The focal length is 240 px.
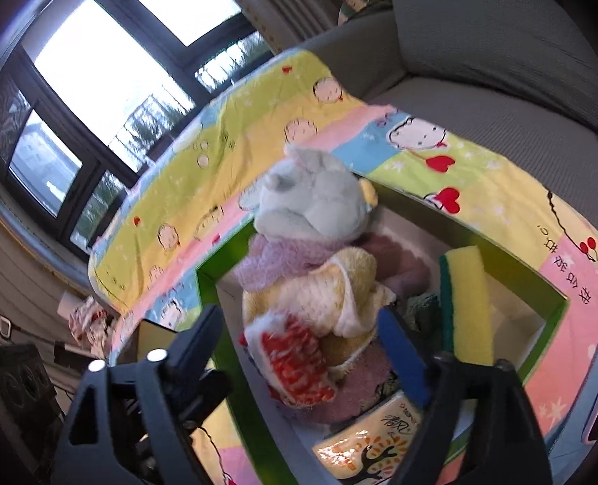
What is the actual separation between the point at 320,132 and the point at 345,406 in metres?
0.51

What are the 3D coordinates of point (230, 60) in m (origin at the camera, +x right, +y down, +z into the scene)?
(-0.361, -0.965, 0.923)

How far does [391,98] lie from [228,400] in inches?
24.11

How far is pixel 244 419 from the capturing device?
4.90 inches

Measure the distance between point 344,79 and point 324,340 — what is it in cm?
58.7

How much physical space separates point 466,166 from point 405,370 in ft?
0.89

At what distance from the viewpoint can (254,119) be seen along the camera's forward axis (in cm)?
48.8

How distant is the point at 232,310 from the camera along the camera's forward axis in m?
0.25

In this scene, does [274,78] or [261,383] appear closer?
[261,383]

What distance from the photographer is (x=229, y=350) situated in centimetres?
18.4

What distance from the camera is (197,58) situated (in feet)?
2.66

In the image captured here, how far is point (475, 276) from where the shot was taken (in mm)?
109

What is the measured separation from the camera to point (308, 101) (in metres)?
0.49

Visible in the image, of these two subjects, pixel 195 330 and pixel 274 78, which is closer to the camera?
pixel 195 330

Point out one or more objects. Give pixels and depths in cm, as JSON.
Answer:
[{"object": "green box", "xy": [240, 244], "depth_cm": 26.2}, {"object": "tissue pack", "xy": [370, 443], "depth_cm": 10.1}, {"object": "white plush toy", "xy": [312, 198], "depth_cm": 19.0}, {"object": "yellow towel", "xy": [331, 298], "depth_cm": 14.5}, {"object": "purple knit cloth", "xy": [278, 256], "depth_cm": 19.2}]

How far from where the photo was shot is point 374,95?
50.0 cm

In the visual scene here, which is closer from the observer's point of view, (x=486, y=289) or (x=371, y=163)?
(x=486, y=289)

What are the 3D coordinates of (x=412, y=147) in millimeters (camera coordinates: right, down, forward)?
(169, -144, 303)
